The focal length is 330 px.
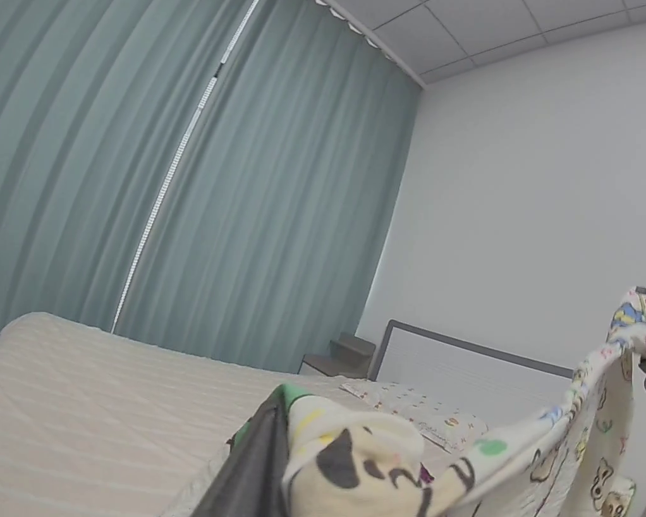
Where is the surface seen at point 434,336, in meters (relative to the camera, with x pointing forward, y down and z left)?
(1.954, 0.479, -0.682)

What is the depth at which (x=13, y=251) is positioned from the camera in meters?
1.149

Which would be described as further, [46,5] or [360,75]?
[360,75]

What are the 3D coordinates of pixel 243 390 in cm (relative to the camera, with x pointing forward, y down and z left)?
(126.1, 54.1, 31.5)

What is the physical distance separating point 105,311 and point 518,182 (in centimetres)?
242.9

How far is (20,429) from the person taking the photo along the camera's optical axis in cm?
45.4

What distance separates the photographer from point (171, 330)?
1.653 metres

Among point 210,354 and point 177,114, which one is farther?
point 210,354

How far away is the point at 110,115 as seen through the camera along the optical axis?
1.343 m

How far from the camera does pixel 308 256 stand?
2150 mm

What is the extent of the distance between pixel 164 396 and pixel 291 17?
2317mm

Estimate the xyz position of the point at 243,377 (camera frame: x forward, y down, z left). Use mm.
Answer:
(1426, 546, 352)

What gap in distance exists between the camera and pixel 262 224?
6.319 feet

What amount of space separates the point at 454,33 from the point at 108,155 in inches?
96.34

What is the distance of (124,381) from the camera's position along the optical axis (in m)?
0.894

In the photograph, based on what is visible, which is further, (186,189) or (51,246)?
(186,189)

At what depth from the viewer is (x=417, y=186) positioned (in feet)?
8.090

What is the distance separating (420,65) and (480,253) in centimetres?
171.2

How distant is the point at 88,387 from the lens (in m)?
0.749

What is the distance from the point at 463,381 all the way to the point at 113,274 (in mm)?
1926

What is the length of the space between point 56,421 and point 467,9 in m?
2.853
